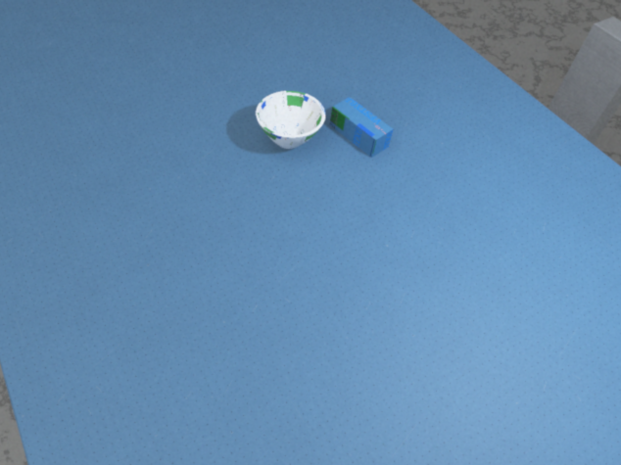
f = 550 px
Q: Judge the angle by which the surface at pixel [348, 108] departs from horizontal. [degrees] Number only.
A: 0
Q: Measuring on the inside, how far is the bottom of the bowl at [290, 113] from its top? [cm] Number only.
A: 5.0
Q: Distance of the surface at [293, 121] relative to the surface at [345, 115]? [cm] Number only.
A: 8.8
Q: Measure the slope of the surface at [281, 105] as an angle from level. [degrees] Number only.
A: 62
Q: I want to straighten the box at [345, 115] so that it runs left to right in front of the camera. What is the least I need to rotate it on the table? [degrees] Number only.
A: 48
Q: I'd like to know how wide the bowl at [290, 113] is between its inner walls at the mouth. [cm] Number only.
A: 10.2
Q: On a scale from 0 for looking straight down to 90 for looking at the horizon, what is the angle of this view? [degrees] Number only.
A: 37
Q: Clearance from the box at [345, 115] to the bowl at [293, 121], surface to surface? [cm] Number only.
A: 2.9
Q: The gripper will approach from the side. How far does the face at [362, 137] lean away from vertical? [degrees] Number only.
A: 1
